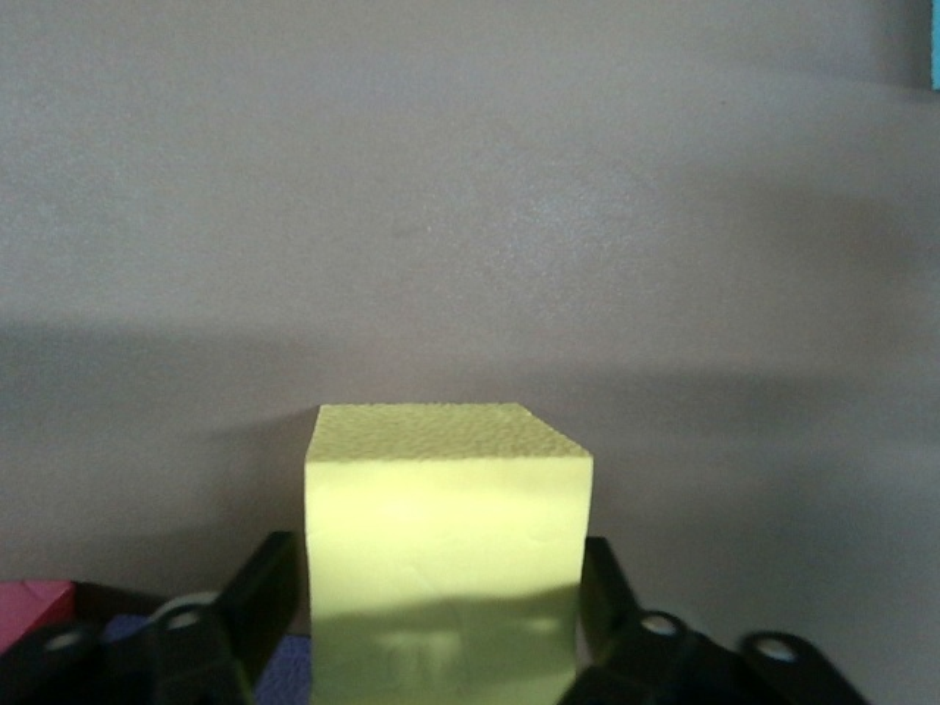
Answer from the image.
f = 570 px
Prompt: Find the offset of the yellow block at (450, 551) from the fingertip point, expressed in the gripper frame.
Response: Right: 0.5 cm, then up: 2.7 cm, then back: 4.5 cm

